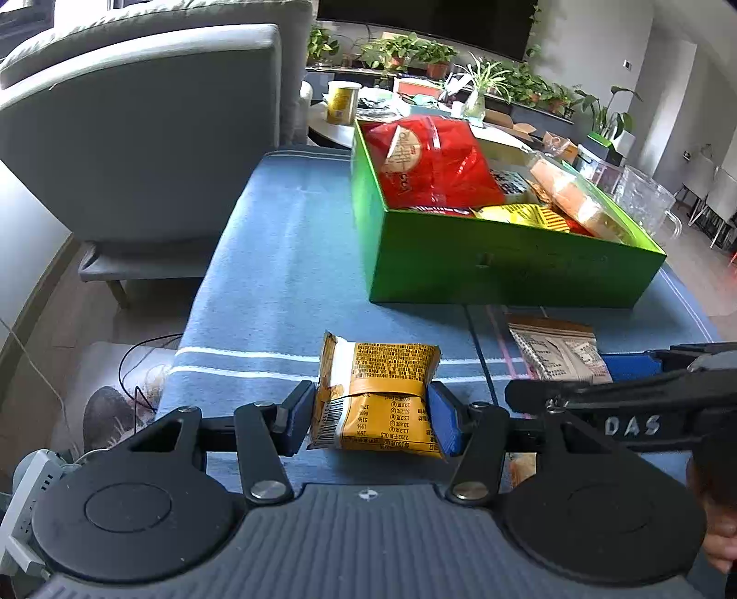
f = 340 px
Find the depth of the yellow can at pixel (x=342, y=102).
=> The camera is 80.3 centimetres from the yellow can at pixel (x=342, y=102).
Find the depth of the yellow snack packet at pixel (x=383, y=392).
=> The camera is 14.1 centimetres from the yellow snack packet at pixel (x=383, y=392).
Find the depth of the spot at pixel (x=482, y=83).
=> The camera is 104.4 centimetres from the spot at pixel (x=482, y=83).
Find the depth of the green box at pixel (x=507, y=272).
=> The camera is 22.5 centimetres from the green box at pixel (x=507, y=272).
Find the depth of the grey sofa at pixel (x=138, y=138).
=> The camera is 39.6 centimetres from the grey sofa at pixel (x=138, y=138).
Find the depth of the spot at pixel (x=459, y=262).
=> The camera is 21.5 centimetres from the spot at pixel (x=459, y=262).
